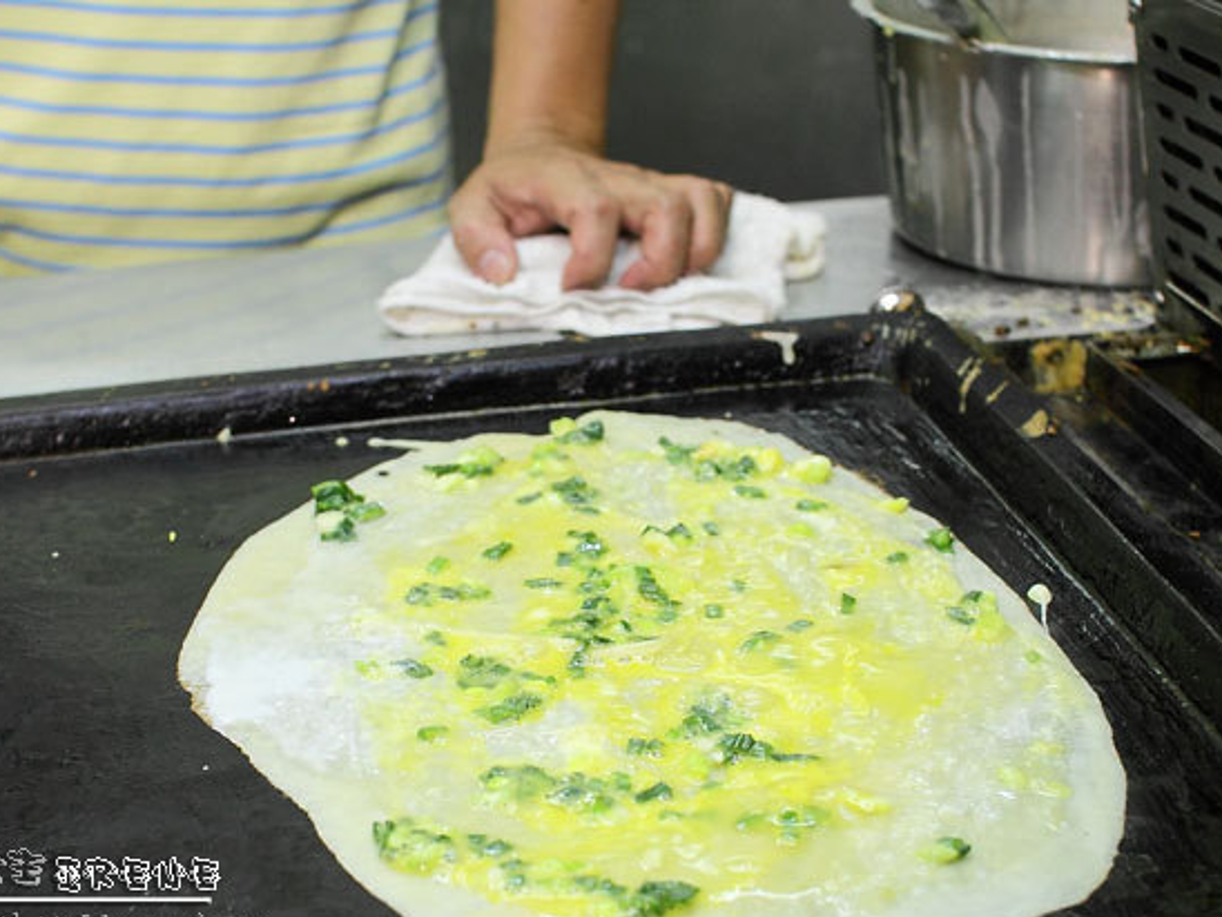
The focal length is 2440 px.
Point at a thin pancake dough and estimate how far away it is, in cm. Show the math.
Pixel: (661, 712)
Endpoints: (192, 625), (1122, 806)
Span in pixels = √((1122 - 192)² + (806 - 625)²) = 947 px
Actual span ≈ 28.7 cm
Depth = focal length · actual span / span in pixels = 2440 · 28.7 / 947 = 73.9 cm
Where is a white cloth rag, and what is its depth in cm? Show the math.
Pixel: (614, 306)
Endpoints: (377, 311), (819, 257)
Span in pixels = √((819 - 377)² + (311 - 257)²) = 445 px
Actual span ≈ 17.1 cm
Depth = focal length · actual span / span in pixels = 2440 · 17.1 / 445 = 93.8 cm
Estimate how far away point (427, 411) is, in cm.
89.1
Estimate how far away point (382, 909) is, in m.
0.677
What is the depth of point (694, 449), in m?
0.864
